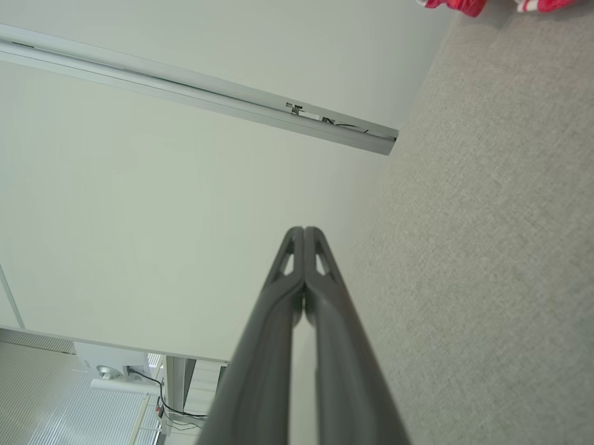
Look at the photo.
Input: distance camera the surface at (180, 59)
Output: Roughly 59.7 cm
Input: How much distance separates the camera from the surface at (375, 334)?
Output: Roughly 30.6 cm
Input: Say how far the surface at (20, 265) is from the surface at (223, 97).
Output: Roughly 85.7 cm
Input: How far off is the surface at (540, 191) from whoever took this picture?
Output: Roughly 15.9 cm
